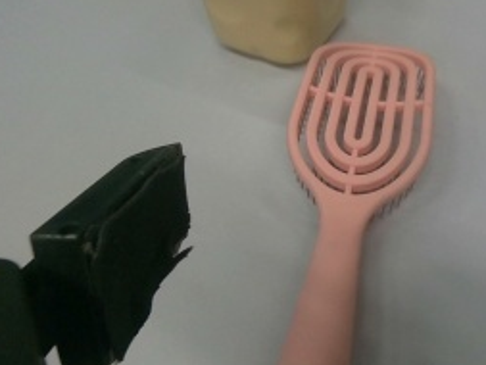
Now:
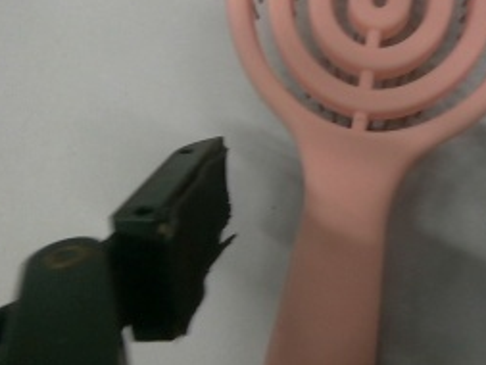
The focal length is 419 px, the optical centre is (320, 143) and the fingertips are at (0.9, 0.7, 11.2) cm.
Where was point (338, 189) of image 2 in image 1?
[336, 222]
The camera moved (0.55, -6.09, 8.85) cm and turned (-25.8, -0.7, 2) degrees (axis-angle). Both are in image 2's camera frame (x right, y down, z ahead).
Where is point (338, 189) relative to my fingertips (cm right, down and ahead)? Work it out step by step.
Same point in image 1: (336, 222)
Lens distortion: small
Without the rotation = (336, 222) rotated by (25.8, 0.7, -2) degrees = (341, 29)
Shift in y = 29 - 189 = -160 px
Pixels from centre = 29 - 143 = -114 px
Depth = (focal length * move down - pixels from centre * move ahead) / shift = (419 * (-6.09) - (-114) * 8.85) / (-160) = (-2551.71 - (-1008.9)) / (-160) = -1542.81 / (-160) = 9.6 cm
Right of the camera = (x - centre x) * depth / focal length = (338 - 320) * 9.6 / 419 = 0.4 cm
Down from the camera = (y - centre y) * depth / focal length = (189 - 143) * 9.6 / 419 = 1.1 cm
Offset = (right, down, depth) - fingertips = (0.4, 1.1, 9.6) - (0.9, 0.7, 11.2) = (-0.5, 0.4, -1.6) cm
Between the fingers? yes
